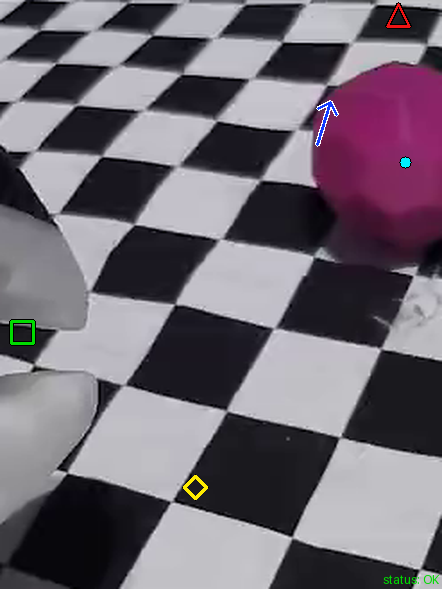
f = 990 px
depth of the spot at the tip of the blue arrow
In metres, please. Its depth is about 0.178 m.
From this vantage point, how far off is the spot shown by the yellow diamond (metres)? Somewhere near 0.153 m.
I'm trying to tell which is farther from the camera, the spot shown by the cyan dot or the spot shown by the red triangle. My answer is the spot shown by the red triangle.
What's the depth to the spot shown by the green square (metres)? I'd estimate 0.191 m.
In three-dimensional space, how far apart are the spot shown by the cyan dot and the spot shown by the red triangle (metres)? That's roughly 0.105 m.
